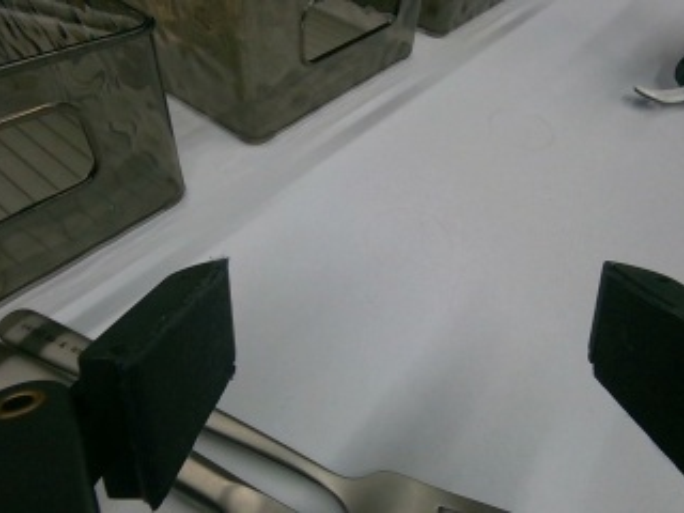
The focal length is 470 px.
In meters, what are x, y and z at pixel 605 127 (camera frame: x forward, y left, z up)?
(0.280, -0.166, 0.081)

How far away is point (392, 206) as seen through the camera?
22.2 centimetres

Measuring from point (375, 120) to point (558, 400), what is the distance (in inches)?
6.93

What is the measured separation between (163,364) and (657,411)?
0.082m

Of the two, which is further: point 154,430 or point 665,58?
point 665,58

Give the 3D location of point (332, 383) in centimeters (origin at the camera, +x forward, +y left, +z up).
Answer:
(16.3, 0.3, -4.5)

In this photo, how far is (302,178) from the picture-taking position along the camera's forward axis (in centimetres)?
23.1

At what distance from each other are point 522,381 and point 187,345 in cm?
13.3

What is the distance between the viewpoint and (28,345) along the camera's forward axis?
6.41 inches

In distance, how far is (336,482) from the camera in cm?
14.2

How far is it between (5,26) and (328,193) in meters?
0.195

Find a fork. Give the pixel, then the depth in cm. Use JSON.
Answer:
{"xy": [347, 490], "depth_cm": 14.0}

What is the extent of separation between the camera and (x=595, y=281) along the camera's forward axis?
0.658ft

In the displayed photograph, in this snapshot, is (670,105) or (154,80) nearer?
(154,80)

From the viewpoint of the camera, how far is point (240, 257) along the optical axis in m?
0.197

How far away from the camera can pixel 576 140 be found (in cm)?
26.9

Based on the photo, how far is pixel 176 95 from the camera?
25.8 centimetres

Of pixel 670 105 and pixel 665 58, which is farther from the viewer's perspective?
pixel 665 58
